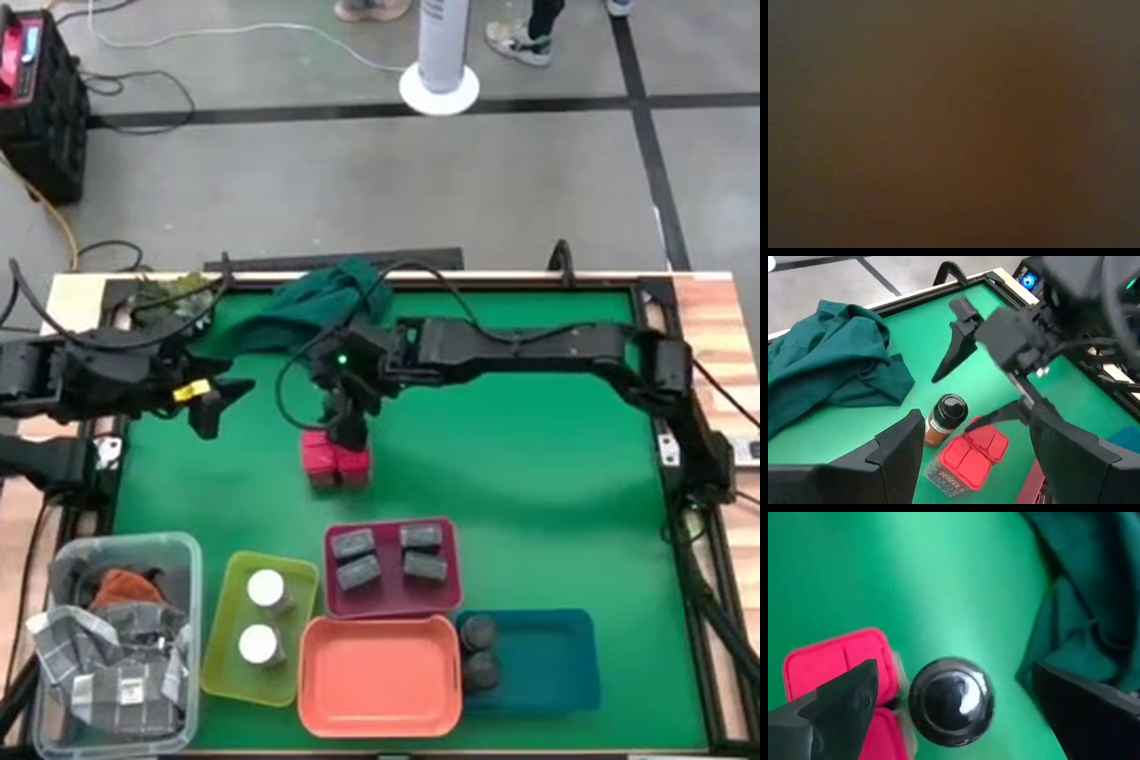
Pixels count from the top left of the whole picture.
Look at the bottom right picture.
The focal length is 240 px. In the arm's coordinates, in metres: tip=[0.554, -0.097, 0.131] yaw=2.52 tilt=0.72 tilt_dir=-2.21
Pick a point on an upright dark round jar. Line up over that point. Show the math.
Upright dark round jar: pixel (951, 700)
Going straight down, the gripper lands at: (954, 675)
Error right in the image ≈ -0.002 m
Error up in the image ≈ -0.013 m
Image right, in the arm's axes = (cos(yaw), sin(yaw)) = (cos(2.52), sin(2.52)) = (-0.813, 0.582)
Image up, in the arm's axes = (-sin(yaw), cos(yaw)) = (-0.582, -0.813)
Move = error right · image right + error up · image up = -0.002 · (-0.813, 0.582) + (-0.013) · (-0.582, -0.813) = (0.009, 0.009) m
Goal = tip + move = (0.554, -0.097) + (0.009, 0.009) = (0.563, -0.088) m
Length of the move = √(0.009² + 0.009²) = 0.013 m
Already lined up (within 0.02 m)? 0.013 < 0.02, so yes
